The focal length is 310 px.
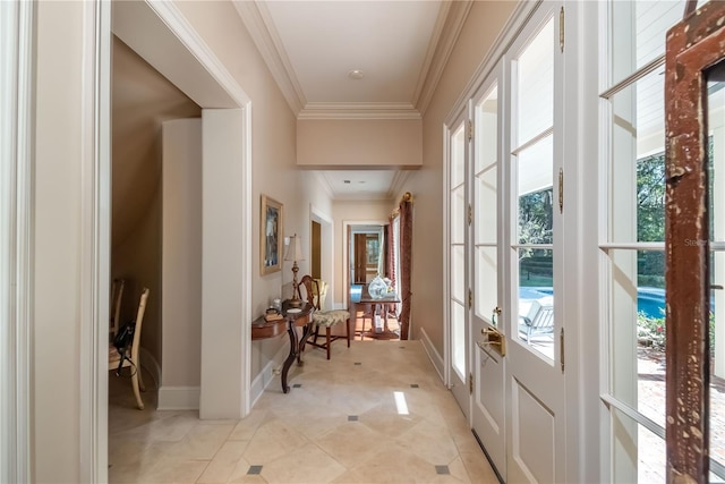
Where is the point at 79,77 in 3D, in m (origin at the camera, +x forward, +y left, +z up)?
(0.92, 0.84, 0.49)

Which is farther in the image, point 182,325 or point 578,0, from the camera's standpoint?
point 182,325

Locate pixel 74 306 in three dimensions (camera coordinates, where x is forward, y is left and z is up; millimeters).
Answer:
(925, 858, -192)

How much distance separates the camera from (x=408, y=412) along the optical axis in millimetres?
2352

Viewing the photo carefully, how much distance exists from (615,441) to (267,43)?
10.3 feet

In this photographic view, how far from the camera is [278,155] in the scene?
3098 millimetres

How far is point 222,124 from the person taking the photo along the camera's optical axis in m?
2.26

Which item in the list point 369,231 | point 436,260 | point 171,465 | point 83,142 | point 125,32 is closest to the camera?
point 83,142

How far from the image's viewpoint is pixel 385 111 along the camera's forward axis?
3777 mm

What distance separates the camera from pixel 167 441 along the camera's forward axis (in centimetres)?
203

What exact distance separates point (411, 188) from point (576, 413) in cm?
400

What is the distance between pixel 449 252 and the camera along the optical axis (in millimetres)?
2701

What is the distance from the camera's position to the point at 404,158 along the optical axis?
151 inches

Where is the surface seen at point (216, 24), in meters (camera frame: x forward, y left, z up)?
(1.83, 0.86, 1.28)

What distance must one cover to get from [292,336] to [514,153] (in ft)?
7.47

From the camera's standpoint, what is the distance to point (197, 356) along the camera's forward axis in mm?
2439

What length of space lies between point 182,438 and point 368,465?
1260 millimetres

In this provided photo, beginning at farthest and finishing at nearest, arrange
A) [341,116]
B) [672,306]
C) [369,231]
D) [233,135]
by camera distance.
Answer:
[369,231], [341,116], [233,135], [672,306]

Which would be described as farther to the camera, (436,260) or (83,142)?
(436,260)

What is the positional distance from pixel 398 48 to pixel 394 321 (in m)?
5.68

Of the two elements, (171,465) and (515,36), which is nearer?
(515,36)

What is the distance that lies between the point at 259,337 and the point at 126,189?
1.95 meters

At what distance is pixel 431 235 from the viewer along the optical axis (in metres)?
3.35
